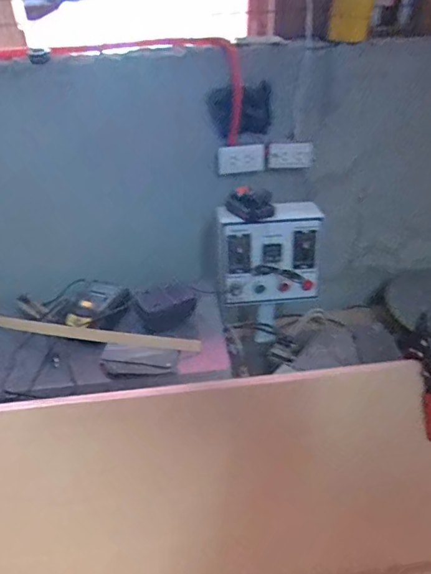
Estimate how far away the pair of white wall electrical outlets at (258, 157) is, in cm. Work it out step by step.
Edge pixels: (217, 161), (313, 153)
True size ≈ 25.4 cm
Size in pixels = √((313 - 217)² + (161 - 153)²) = 96 px
Focal length ≈ 450 px
Depth = focal length × true size / size in pixels = 450 × 25.4 / 96 = 119.1 cm
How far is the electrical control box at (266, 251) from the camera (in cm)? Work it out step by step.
Edge pixels: (217, 253), (317, 253)
True size ≈ 24.4 cm
Size in pixels = 317 - 217 = 100 px
Depth = focal length × true size / size in pixels = 450 × 24.4 / 100 = 109.8 cm
